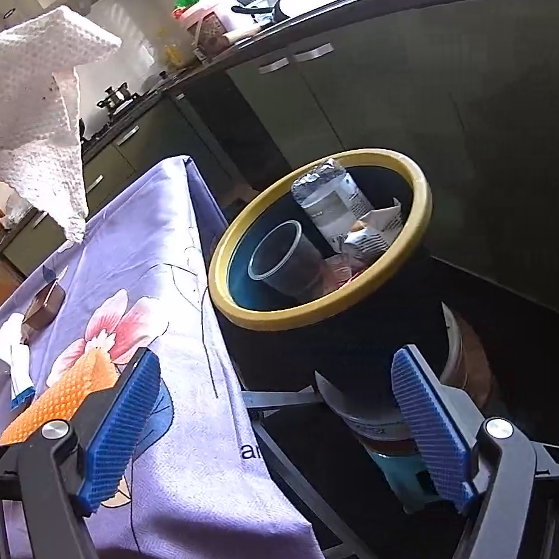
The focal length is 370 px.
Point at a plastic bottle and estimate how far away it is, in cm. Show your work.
Pixel: (327, 192)
Edges: (312, 219), (357, 185)
Apparent span = √((357 − 312)² + (219 − 185)²) = 56 px
Physical span ≈ 6.2 cm
Distance from the camera = focal length × physical span / apparent span = 370 × 6.2 / 56 = 41.0 cm
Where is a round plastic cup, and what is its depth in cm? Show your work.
Pixel: (286, 261)
Edges: (267, 283), (317, 249)
Apparent span = √((317 − 267)² + (283 − 249)²) = 60 px
Physical span ≈ 6.5 cm
Distance from the camera = focal length × physical span / apparent span = 370 × 6.5 / 60 = 40.1 cm
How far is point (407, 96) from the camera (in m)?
0.613
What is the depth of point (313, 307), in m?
0.272
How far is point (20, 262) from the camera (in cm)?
176.1
